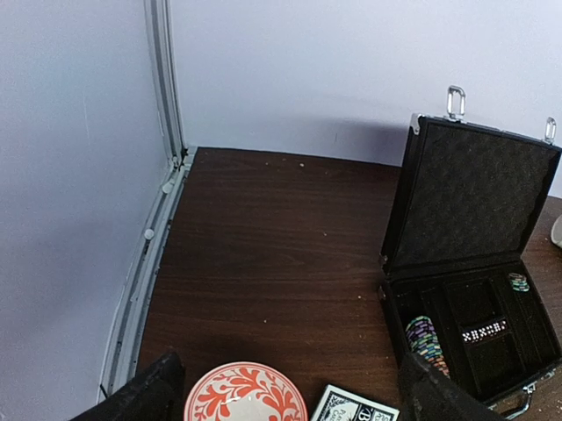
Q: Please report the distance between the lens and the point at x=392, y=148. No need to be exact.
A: Somewhere near 56cm.
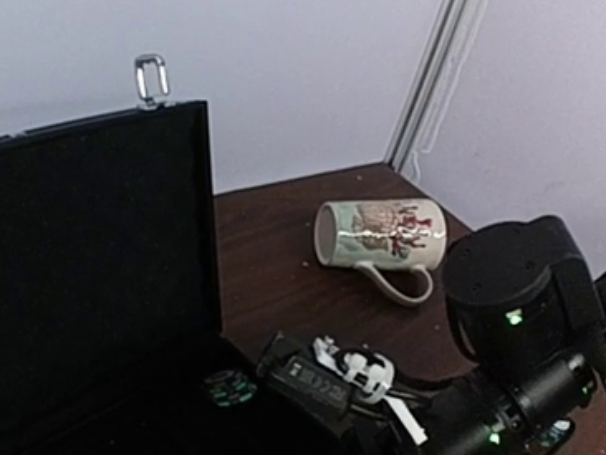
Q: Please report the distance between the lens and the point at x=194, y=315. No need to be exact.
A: Somewhere near 47cm.
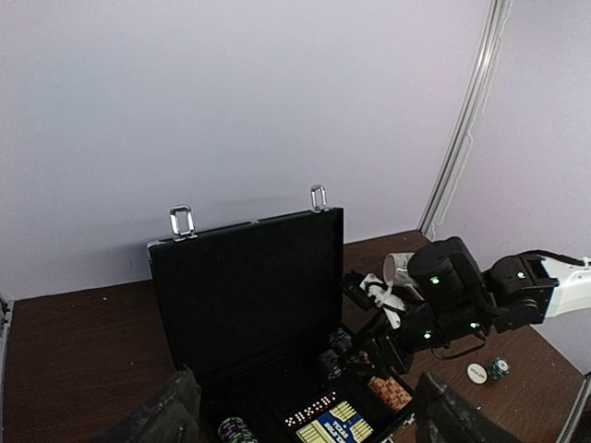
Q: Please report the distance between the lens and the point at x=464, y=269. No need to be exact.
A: Somewhere near 29cm.
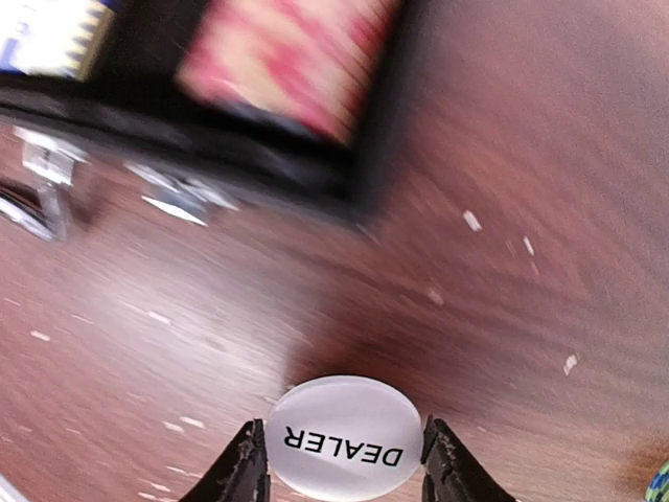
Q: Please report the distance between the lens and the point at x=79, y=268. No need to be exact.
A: Somewhere near 11cm.
